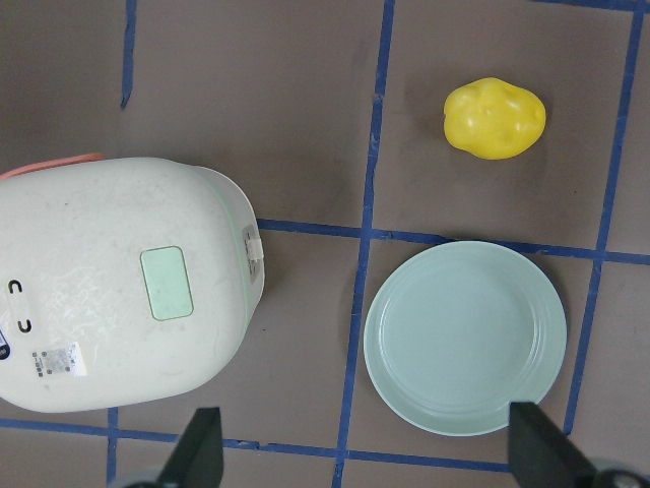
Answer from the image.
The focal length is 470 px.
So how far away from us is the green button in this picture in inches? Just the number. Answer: 11.3
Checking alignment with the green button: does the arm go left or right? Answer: left
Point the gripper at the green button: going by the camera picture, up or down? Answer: up
